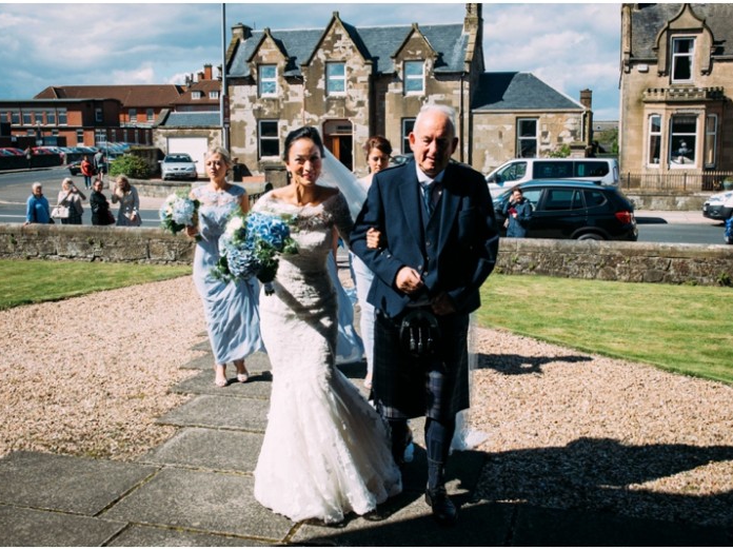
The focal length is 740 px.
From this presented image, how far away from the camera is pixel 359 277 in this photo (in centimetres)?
691

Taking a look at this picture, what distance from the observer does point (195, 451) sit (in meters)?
5.56

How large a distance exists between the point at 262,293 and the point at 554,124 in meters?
35.7

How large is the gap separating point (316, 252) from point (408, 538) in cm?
190

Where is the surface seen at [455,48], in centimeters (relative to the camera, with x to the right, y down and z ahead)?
(480, -1218, 3968)

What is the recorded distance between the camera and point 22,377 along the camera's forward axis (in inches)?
304

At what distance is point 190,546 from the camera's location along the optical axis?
4188mm

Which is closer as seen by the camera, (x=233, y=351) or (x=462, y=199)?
(x=462, y=199)

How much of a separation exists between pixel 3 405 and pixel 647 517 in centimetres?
558

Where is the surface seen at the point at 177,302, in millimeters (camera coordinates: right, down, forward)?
(-2971, 439, 11681)

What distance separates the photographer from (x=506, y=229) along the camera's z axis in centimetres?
1698

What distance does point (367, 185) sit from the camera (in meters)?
6.60

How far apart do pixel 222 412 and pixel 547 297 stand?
695 cm

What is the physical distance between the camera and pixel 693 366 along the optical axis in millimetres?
8014

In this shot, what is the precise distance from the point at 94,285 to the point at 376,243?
33.3ft

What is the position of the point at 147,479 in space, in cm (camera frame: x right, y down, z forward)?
(-149, 140, 507)

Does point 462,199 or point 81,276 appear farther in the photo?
point 81,276

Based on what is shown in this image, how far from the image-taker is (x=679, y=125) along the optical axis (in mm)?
34916

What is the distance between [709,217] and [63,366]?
78.9 ft

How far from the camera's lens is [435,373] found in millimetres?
4460

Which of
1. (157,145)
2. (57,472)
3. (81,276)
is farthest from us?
(157,145)

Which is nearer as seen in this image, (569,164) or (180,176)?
(569,164)

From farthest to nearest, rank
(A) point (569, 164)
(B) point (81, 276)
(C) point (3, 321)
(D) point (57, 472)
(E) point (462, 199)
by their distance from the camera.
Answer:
(A) point (569, 164), (B) point (81, 276), (C) point (3, 321), (D) point (57, 472), (E) point (462, 199)
